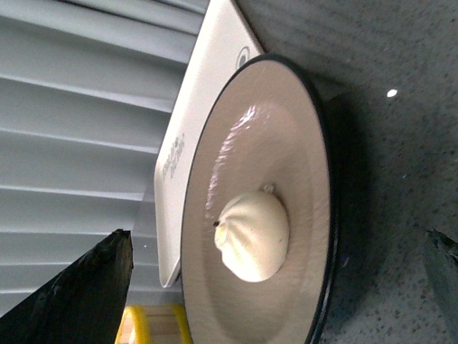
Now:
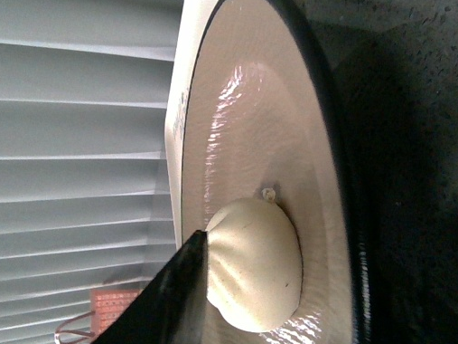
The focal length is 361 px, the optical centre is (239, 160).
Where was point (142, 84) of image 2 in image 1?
[137, 129]
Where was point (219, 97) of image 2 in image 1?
[231, 128]
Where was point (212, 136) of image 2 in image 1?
[220, 157]
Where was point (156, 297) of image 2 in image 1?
on the gripper
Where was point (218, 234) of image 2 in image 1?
[235, 208]
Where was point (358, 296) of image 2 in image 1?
on the gripper
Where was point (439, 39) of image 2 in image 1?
[368, 96]
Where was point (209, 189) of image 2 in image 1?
[213, 201]
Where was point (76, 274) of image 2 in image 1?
hidden
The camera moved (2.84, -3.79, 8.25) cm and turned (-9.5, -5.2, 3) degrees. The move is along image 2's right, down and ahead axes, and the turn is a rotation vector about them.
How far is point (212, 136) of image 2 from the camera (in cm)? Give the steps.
Same point in image 1: (220, 157)
Lens distortion: small
With the camera's turn undone = (220, 157) rotated by (9.5, 5.2, -3) degrees = (251, 97)
Disparity in x = 251 - 212 = 39 px
Pixels from centre = 251 - 239 = 12 px
Depth = (focal length · move right - pixels from centre · move ahead) / disparity = (361 · 2.84 - 12 · 8.25) / 39 = (1025.24 - 99) / 39 = 926.24 / 39 = 23.7 cm
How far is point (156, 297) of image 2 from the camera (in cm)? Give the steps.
Same point in image 1: it moves with the camera, so can't triangulate
Depth by eye ≈ 7.0 cm
